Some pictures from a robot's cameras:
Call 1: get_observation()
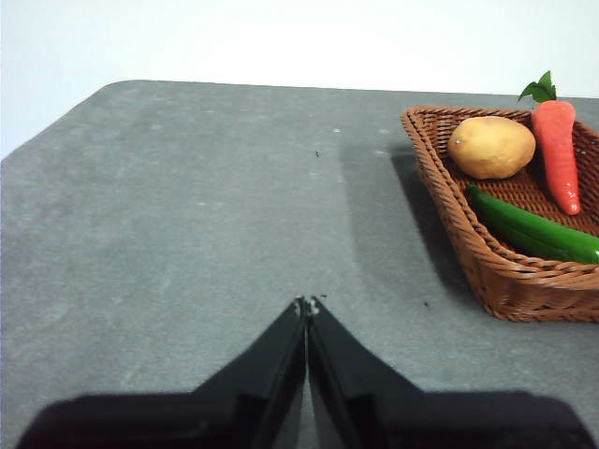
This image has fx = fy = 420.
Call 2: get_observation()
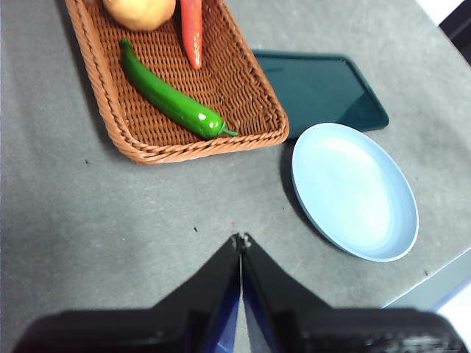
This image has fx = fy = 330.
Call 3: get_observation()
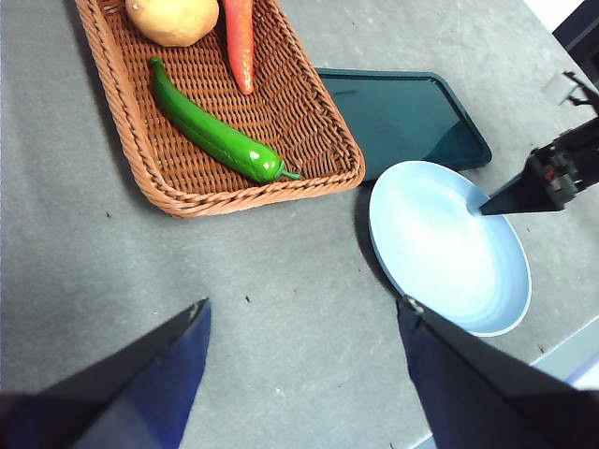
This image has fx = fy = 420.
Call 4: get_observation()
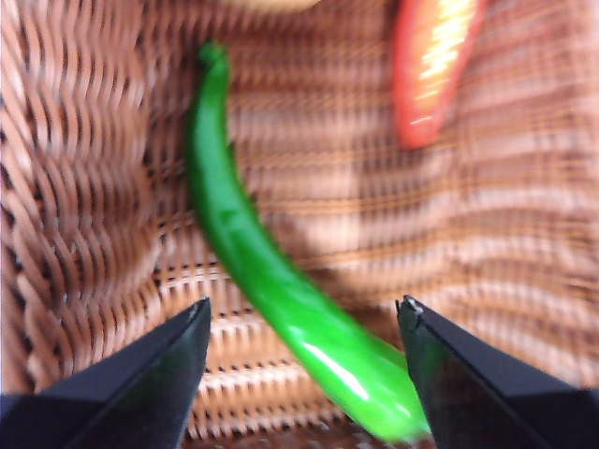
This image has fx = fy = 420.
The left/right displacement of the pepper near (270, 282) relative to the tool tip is 13 mm left.
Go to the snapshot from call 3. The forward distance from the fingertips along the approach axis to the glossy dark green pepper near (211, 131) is 240 mm.
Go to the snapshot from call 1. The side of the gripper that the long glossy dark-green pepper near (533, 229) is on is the right.
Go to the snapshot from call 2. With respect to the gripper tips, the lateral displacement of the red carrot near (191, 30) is 60 mm left.
